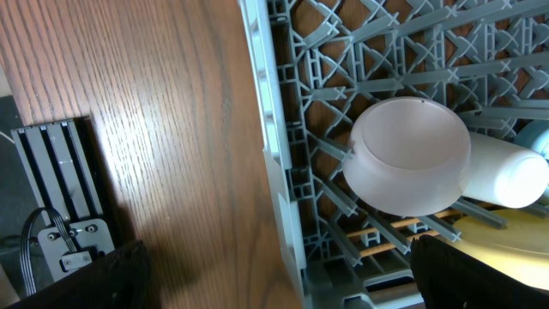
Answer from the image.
**Question:** distance camera point x=257, y=76
Give it in metres. Answer in JSON.
**Answer:** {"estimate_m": 0.268}

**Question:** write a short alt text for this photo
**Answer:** a grey plastic rack with a few rounded items in it sits on a wood-grain table.

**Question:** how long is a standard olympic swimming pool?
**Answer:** 50 metres

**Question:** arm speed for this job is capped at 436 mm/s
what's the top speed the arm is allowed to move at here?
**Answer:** 436 mm/s

**Question:** Which sits further from the lens, the white bowl @ x=412, y=154 or point x=201, y=230? Answer in JSON.
**Answer:** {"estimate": "point x=201, y=230"}

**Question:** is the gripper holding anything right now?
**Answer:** no, it looks empty

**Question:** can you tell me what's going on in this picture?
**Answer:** a gripper's dark fingertips show at the bottom edge, over a wooden surface with a grey rack holding white, yellow and blue items, and some metal hardware with a cable off to the left.

